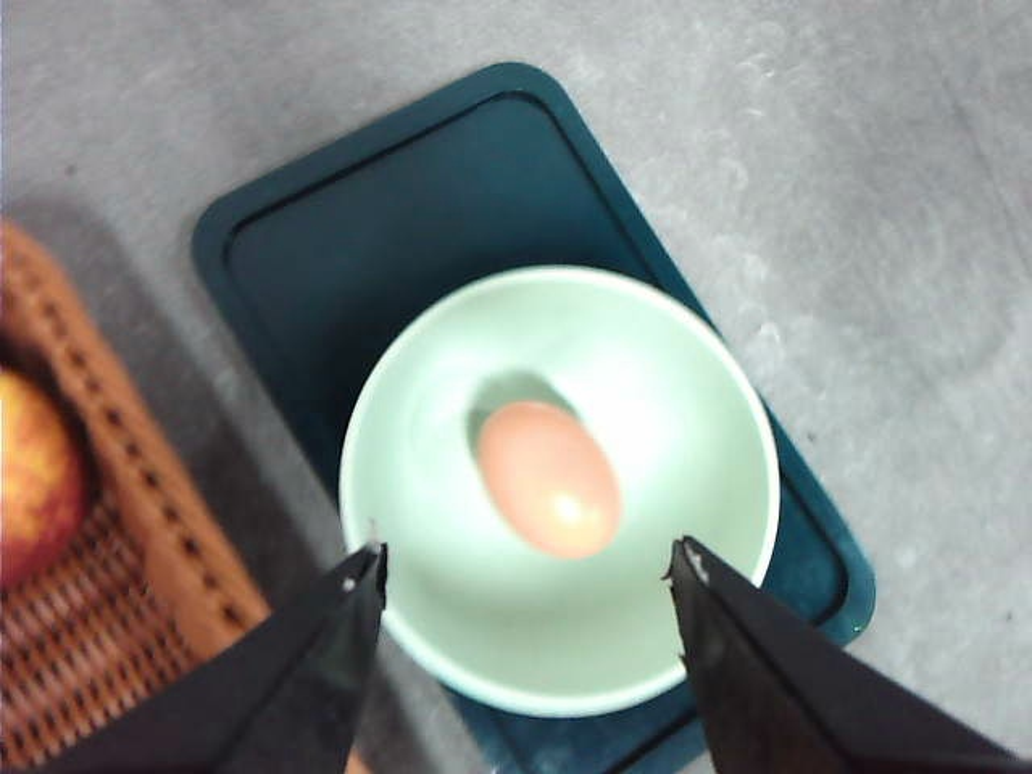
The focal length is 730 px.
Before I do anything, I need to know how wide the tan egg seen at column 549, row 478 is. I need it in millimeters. 44 mm
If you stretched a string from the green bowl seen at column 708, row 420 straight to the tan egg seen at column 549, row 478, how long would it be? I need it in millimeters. 61 mm
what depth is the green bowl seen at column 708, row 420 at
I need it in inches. 10.2 in
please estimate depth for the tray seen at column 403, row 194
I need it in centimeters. 29.6 cm
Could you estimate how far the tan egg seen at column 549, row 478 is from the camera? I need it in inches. 10.5 in
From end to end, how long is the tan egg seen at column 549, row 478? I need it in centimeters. 6.3 cm
